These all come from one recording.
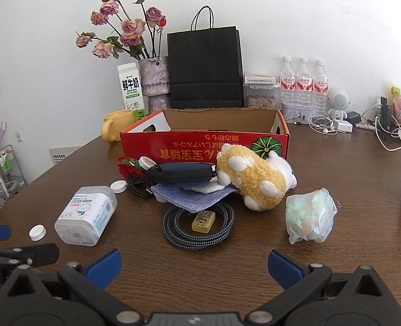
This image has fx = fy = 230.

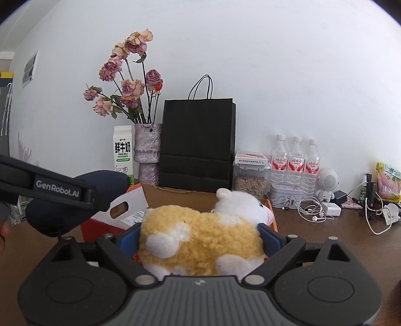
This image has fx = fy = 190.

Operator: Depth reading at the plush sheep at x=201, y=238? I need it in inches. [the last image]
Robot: Somewhere near 4.3 inches.
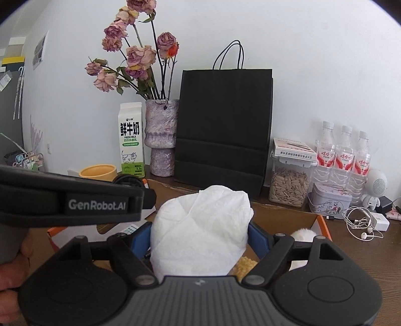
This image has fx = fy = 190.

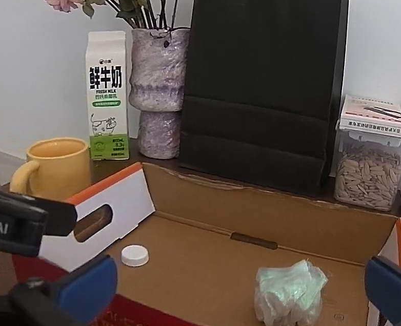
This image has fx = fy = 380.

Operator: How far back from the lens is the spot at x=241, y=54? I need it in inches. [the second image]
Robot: It's about 23.2 inches away.
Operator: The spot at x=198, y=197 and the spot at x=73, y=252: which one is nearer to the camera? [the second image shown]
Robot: Going with the spot at x=73, y=252.
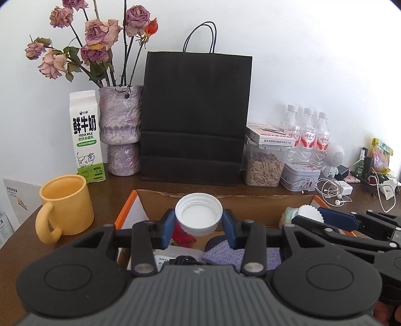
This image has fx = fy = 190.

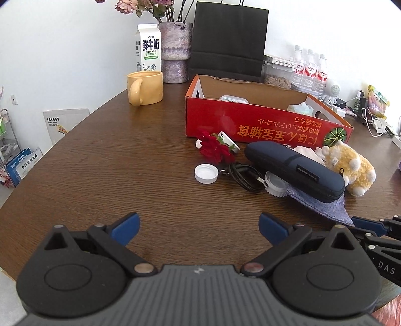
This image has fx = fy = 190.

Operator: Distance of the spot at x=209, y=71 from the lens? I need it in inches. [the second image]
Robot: The spot at x=209, y=71 sits about 25.3 inches away.
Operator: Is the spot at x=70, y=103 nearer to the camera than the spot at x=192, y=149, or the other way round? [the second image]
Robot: Going with the spot at x=192, y=149.
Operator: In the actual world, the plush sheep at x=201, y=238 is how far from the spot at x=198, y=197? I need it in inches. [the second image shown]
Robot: They're about 13.5 inches apart.
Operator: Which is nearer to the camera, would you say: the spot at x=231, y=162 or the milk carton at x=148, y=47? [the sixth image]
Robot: The spot at x=231, y=162 is in front.
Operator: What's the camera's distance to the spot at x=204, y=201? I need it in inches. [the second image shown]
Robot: That's 17.6 inches.
